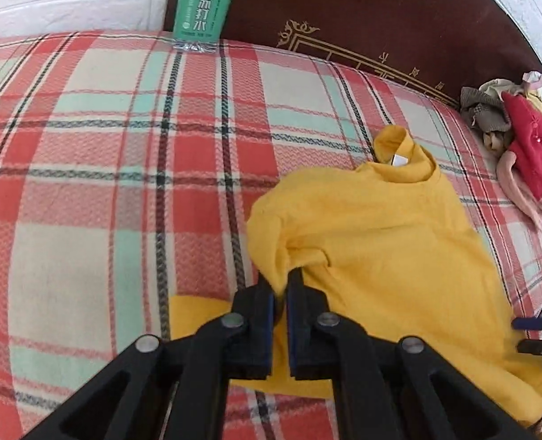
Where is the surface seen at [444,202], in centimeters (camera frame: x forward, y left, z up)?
(22.0, -16.3, 1.4)

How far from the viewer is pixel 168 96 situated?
0.702ft

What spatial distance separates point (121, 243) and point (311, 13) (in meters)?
0.35

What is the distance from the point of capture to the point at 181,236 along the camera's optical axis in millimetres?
167

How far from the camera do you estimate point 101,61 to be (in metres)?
0.21

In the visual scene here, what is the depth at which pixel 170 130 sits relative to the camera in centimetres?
19.9

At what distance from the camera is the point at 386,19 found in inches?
11.66

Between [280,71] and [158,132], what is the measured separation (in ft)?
0.55

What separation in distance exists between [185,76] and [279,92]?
3.89 inches

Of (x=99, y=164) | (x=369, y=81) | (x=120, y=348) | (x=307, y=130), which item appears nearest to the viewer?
(x=120, y=348)

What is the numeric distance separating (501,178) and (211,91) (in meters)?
0.49

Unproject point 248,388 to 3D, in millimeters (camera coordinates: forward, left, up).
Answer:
(138, 14, -99)

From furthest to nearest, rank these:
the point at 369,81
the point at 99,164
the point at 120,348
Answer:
the point at 369,81, the point at 99,164, the point at 120,348

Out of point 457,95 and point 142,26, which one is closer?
point 142,26

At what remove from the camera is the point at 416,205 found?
20.6 cm

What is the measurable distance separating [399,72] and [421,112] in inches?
3.38

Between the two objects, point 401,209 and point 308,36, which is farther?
point 308,36

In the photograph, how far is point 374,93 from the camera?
32.7cm

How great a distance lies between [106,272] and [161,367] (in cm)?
10.1

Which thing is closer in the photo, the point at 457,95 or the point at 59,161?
the point at 59,161

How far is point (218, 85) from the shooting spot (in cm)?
23.9

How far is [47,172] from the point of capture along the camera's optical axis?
0.15m

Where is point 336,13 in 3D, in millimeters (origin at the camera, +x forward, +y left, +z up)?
(288, -88, 282)
